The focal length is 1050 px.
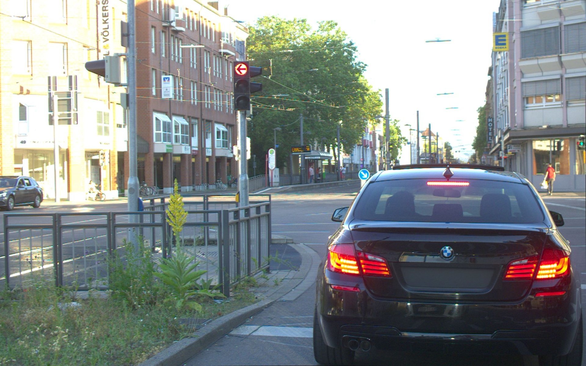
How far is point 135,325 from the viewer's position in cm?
927

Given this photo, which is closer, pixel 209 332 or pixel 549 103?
pixel 209 332

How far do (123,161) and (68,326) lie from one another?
64675 mm

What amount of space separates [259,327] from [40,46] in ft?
188

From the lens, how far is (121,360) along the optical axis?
7.79m

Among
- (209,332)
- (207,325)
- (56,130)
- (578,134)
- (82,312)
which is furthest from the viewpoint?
(56,130)

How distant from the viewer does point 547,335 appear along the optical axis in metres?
6.46

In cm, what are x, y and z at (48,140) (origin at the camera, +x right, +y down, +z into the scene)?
(-1472, -233, 6358)

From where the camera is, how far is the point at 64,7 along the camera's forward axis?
69088 millimetres

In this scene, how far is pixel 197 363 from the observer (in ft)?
25.4

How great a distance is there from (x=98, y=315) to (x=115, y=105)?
61.4 meters

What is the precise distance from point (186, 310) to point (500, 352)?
13.8 feet

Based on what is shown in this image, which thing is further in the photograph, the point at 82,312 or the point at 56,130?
the point at 56,130

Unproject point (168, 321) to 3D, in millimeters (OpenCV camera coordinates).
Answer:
(-1053, 1211, 8954)

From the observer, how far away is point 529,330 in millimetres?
6449

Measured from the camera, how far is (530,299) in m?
6.55

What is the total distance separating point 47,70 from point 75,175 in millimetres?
10206

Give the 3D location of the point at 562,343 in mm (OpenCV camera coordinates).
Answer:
(1676, 1010, 6457)

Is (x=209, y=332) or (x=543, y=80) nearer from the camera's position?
(x=209, y=332)

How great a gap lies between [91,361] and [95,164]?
59615mm

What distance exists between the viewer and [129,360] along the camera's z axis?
7.65m

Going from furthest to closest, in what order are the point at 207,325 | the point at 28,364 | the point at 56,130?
the point at 56,130 > the point at 207,325 > the point at 28,364

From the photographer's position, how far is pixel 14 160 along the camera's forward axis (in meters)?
62.9
